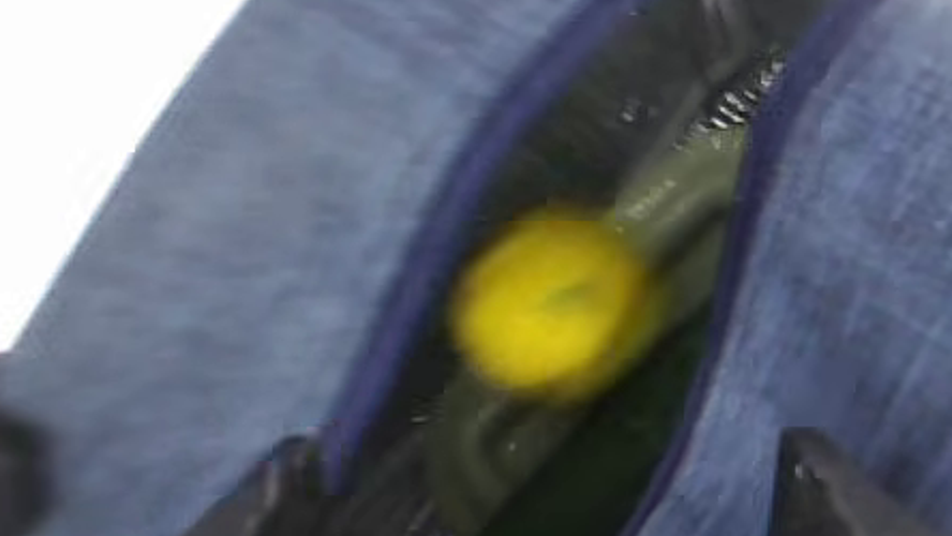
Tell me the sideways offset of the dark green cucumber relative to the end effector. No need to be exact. right by 22 mm
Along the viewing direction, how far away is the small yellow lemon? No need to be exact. 153 mm
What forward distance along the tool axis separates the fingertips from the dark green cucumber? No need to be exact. 47 mm
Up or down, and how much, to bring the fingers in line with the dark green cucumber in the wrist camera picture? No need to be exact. up by 21 mm
